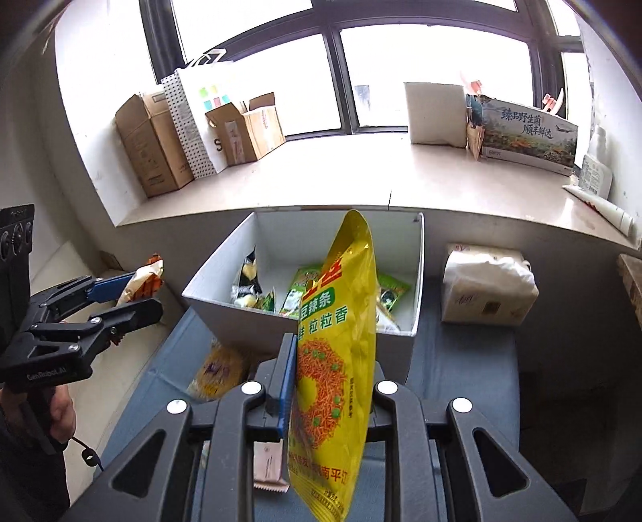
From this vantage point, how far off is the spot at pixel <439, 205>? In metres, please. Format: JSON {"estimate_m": 0.314}
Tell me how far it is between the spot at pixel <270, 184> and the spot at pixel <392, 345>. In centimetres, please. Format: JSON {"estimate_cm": 42.0}
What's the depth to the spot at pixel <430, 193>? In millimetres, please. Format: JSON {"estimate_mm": 342}
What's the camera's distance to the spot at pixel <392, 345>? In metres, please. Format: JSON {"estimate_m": 0.208}
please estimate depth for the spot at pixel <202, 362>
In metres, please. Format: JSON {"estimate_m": 0.351}
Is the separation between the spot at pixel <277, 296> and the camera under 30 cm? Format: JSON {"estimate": false}
